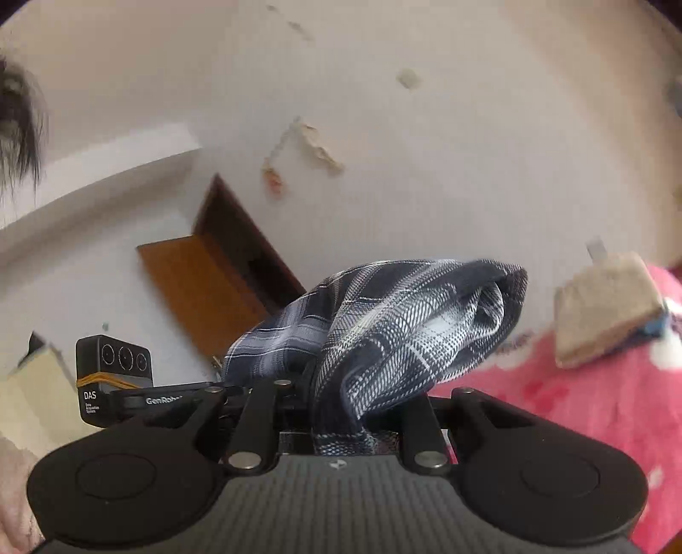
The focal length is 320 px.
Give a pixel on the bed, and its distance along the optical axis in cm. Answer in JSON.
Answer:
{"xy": [576, 405], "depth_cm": 39.9}

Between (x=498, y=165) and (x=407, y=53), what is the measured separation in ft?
1.992

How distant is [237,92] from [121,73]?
0.783 meters

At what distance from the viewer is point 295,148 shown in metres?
1.614

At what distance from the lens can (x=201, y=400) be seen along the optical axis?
0.079 m

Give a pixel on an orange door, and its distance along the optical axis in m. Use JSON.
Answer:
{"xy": [205, 290], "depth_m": 2.296}

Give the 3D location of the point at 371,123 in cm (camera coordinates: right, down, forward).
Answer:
(14.1, -76.4, 131.3)

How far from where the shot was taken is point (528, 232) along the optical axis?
1.140 metres

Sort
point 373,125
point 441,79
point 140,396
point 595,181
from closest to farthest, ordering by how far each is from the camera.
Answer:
1. point 140,396
2. point 595,181
3. point 441,79
4. point 373,125

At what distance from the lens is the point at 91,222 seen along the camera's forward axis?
1827 millimetres

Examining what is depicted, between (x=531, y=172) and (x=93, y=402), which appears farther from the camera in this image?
(x=531, y=172)

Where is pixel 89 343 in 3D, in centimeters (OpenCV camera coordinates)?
(-18.8, 3.9, 18.3)

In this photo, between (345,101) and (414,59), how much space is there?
40.0cm

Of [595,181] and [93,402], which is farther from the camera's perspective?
[595,181]

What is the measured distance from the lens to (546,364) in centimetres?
55.2

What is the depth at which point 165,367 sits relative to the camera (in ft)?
6.823

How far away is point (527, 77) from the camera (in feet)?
2.695

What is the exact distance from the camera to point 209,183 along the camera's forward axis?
2.159 meters

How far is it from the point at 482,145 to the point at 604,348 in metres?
0.961
